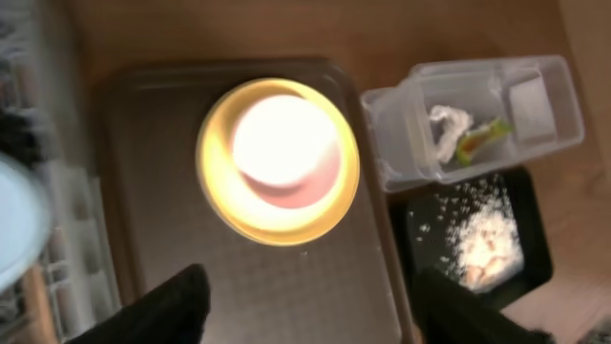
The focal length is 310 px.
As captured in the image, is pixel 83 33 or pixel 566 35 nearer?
pixel 83 33

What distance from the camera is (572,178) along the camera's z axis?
24.00 inches

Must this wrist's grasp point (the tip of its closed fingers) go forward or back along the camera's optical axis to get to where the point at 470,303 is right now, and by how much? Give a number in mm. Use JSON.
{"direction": "back", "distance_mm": 27}

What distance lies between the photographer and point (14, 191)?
0.206 metres

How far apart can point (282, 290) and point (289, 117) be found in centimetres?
19.3

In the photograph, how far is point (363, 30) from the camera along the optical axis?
442mm

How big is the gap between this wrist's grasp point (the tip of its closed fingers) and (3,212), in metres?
0.224

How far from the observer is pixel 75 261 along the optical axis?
22.6 centimetres

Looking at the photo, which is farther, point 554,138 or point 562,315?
point 562,315

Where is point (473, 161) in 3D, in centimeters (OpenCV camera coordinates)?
(24.6, -1.8, 45.9)

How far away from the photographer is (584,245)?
0.597m

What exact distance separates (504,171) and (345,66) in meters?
0.329

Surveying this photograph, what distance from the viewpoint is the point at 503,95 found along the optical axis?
1.751 ft

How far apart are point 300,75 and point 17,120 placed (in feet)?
0.920

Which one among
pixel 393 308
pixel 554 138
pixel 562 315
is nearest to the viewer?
pixel 393 308

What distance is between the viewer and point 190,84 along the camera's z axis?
334mm

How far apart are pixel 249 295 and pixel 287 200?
0.361 ft

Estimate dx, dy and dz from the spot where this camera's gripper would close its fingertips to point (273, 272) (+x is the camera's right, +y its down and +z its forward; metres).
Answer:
(-0.037, 0.077, 0.249)

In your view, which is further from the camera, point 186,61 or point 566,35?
point 566,35

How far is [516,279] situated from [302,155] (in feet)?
1.375

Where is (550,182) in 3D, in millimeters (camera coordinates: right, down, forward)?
(457, 17, 578)

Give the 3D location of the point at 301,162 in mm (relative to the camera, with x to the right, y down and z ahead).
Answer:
(-8, -11, 350)

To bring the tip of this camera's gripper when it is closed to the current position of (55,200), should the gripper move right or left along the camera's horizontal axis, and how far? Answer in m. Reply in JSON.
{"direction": "left", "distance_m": 0.180}

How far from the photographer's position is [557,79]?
0.468 meters

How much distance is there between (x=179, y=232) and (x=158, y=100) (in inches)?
5.41

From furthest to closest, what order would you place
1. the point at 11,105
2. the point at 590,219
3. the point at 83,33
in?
the point at 590,219
the point at 83,33
the point at 11,105

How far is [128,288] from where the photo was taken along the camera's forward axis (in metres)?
0.288
